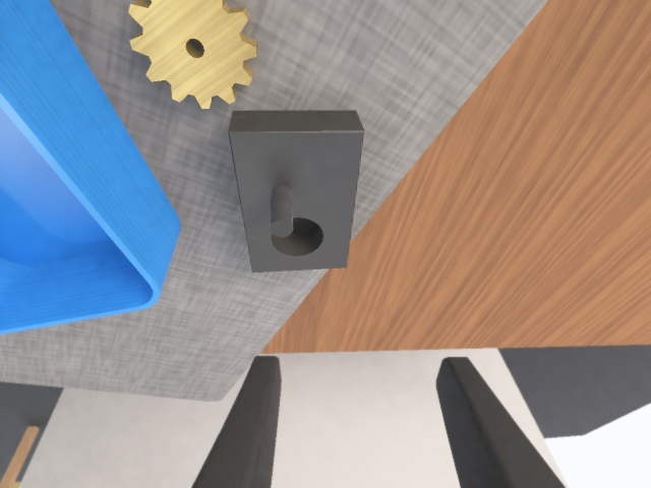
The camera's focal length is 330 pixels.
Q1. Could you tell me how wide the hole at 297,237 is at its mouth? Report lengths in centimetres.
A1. 2.4 cm

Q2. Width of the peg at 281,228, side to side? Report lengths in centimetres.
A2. 0.8 cm

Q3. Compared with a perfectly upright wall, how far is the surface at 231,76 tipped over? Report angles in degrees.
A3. 90 degrees

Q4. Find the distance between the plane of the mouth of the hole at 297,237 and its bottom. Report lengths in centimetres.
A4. 1.6 cm

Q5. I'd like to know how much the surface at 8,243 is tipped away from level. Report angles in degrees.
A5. 0 degrees

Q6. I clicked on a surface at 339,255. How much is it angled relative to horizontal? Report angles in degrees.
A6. 0 degrees

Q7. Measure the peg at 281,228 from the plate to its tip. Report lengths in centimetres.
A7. 2.1 cm

